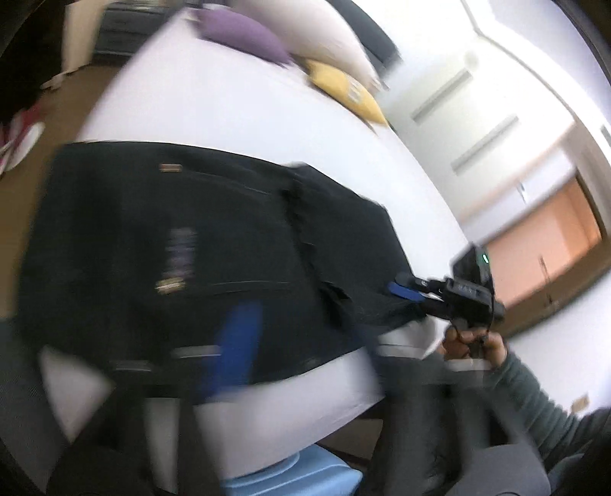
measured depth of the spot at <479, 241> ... 222 centimeters
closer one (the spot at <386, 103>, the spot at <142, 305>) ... the spot at <142, 305>
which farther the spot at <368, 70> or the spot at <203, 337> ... the spot at <368, 70>
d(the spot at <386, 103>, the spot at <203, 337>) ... 338 centimeters
